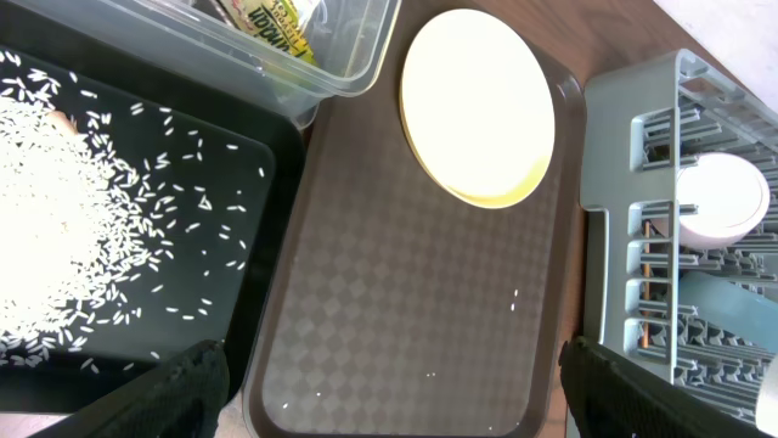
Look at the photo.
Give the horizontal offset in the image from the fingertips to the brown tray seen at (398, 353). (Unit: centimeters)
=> right 0.5 cm
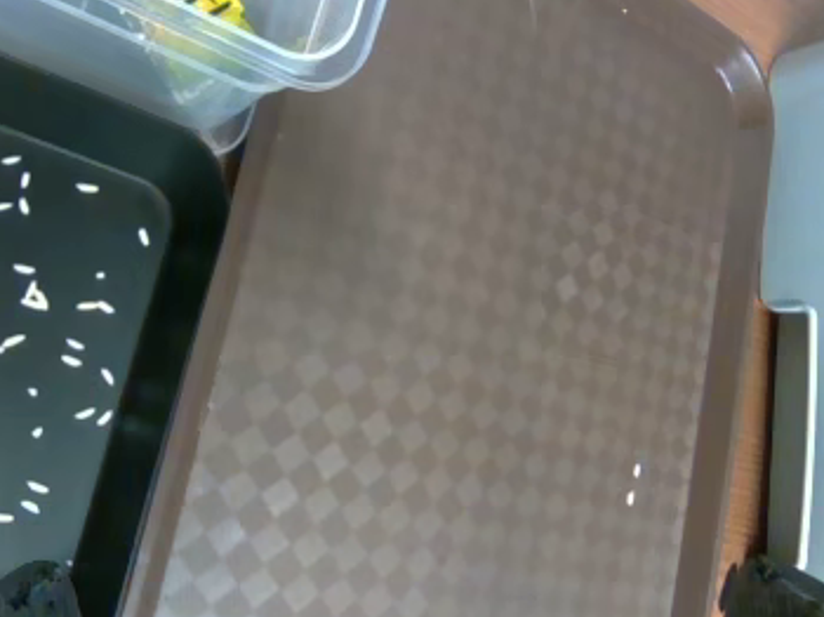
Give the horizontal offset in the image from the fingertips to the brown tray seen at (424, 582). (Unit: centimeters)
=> right 1.2 cm
